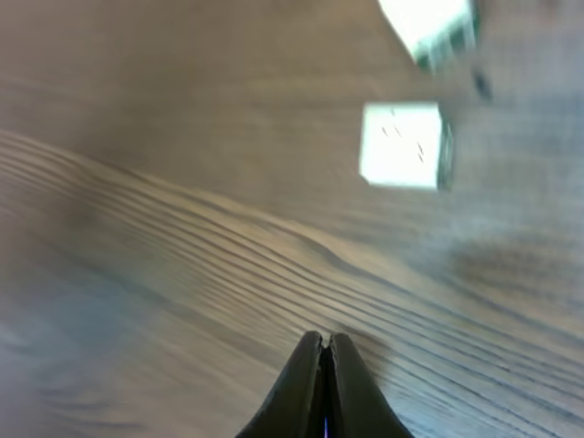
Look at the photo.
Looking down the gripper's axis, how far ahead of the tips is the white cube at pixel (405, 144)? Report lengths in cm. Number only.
9.9
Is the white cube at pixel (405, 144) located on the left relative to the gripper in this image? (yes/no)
no
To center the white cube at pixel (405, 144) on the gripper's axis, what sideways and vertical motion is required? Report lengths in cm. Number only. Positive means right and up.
(3.4, 2.0)
